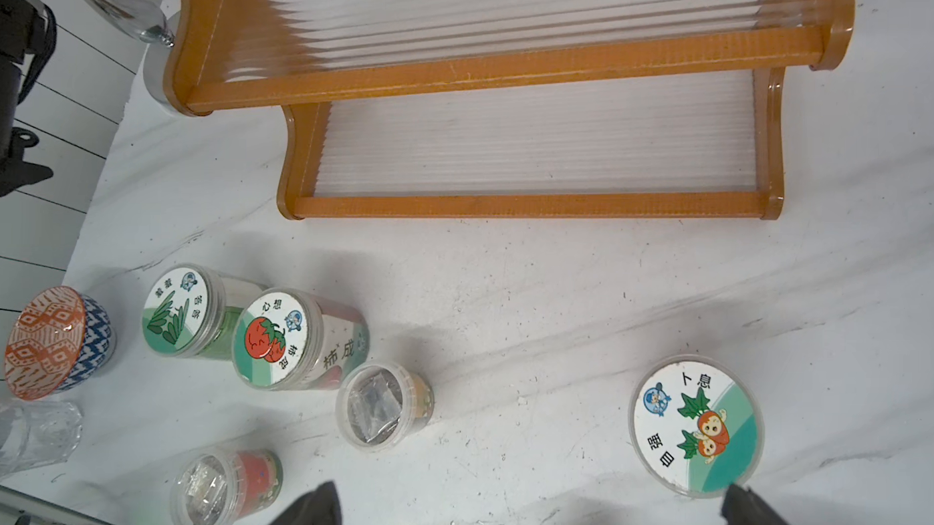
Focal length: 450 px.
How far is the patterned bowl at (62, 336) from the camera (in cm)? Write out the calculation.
Real span: about 12.6 cm
Edges: (7, 382), (99, 305)
Span in pixels = sqrt((99 - 7)^2 + (382 - 305)^2) = 120 px
Depth = focal length * real span / span in pixels = 450 * 12.6 / 120 = 47.2 cm
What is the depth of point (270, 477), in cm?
43.0
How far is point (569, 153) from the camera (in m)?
0.453
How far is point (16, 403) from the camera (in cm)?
48.2
